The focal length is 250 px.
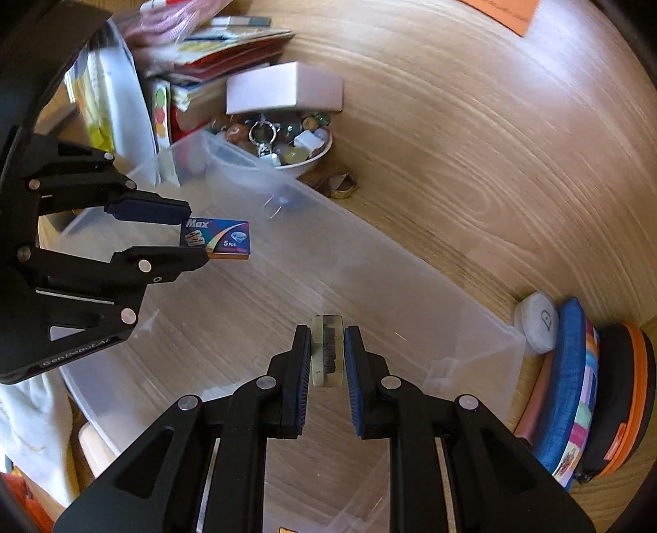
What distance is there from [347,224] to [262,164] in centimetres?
6.5

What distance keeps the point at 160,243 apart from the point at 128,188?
0.085 metres

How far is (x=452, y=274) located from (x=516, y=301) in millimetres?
95

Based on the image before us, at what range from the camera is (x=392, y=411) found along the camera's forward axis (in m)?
0.068

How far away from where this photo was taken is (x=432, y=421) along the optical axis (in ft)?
0.203

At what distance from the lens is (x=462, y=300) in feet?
0.389

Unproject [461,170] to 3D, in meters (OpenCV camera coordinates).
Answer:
(0.117, -0.087, 0.181)

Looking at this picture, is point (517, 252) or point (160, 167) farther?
point (517, 252)

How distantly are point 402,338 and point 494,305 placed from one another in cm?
12.2

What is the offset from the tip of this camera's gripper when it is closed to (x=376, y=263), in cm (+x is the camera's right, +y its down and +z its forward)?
(2.8, -4.2, 1.0)

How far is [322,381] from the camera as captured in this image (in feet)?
0.366

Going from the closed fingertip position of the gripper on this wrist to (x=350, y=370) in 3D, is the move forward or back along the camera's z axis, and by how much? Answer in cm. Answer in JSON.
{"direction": "back", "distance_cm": 3.6}

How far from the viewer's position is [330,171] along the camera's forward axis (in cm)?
21.1

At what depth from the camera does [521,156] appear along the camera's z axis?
0.138 meters

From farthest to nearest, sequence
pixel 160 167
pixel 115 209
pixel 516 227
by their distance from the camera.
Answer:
pixel 516 227 → pixel 160 167 → pixel 115 209

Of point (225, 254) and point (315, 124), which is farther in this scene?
point (315, 124)

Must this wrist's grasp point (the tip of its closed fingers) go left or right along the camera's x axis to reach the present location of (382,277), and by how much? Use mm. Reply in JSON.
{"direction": "right", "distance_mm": 32}

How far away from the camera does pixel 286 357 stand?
9.3 centimetres

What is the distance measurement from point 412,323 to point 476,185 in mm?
133

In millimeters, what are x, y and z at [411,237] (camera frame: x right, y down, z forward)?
(85, -34, 236)

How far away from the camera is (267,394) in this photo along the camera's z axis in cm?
7.0

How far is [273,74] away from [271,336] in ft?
0.603

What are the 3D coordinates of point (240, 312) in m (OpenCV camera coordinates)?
(-0.058, 0.028, 0.169)

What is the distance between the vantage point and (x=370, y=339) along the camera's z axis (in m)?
0.175

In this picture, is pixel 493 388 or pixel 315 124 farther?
pixel 315 124

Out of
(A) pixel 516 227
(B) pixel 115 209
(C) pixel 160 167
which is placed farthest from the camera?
(A) pixel 516 227

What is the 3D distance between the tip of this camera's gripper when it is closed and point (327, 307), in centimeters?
5.4
